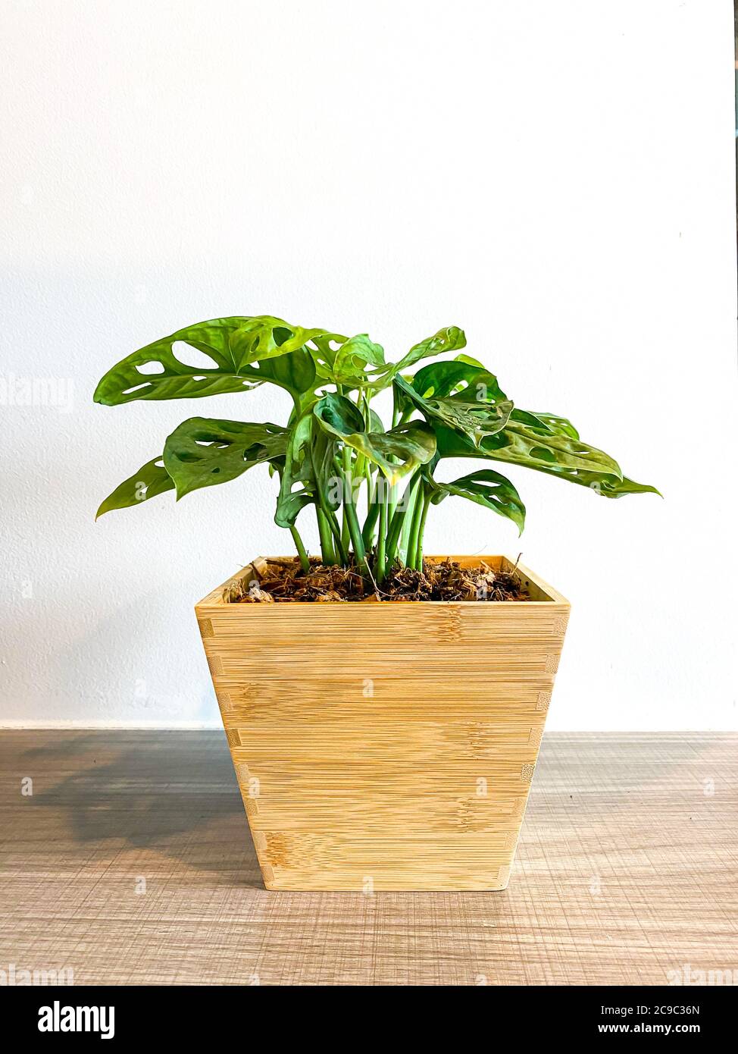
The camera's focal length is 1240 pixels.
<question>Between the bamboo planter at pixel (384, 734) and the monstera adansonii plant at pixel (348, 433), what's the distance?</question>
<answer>approx. 11.7 cm</answer>
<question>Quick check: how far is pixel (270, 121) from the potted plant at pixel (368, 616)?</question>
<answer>approx. 32.5 cm</answer>
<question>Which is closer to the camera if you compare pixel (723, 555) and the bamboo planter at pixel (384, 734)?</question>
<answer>the bamboo planter at pixel (384, 734)</answer>
